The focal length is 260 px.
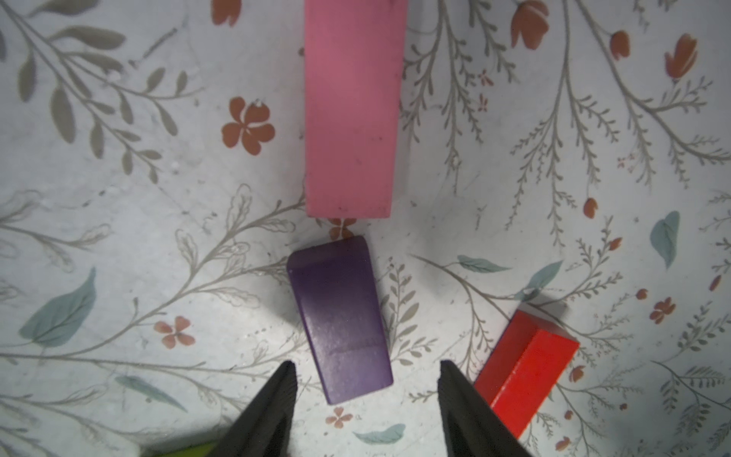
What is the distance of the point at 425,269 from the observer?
11.1cm

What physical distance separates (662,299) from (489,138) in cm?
14.8

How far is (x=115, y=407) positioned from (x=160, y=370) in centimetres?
2.4

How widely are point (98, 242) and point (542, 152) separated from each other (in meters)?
0.17

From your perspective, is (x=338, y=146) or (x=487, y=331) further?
(x=487, y=331)

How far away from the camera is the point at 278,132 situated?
0.282ft

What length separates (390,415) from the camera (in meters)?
0.13

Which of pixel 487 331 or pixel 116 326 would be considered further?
pixel 487 331

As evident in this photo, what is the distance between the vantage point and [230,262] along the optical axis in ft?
0.31

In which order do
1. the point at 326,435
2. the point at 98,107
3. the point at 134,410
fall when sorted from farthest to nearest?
the point at 326,435 > the point at 134,410 > the point at 98,107

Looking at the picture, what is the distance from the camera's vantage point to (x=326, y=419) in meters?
0.12

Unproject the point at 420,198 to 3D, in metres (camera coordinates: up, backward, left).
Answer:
(0.011, -0.102, -0.022)

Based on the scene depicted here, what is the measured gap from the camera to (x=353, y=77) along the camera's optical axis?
0.237 ft

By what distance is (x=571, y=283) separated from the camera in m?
0.13

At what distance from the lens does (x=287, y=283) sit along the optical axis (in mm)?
101

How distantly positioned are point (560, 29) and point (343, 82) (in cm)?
8.6

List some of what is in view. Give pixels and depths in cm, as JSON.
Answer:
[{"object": "red block", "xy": [526, 368], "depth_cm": 12.0}, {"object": "pink block", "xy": [352, 111], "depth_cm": 7.5}, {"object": "purple block", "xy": [340, 316], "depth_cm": 9.3}]

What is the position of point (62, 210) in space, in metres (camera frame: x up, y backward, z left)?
(0.005, -0.081, 0.096)
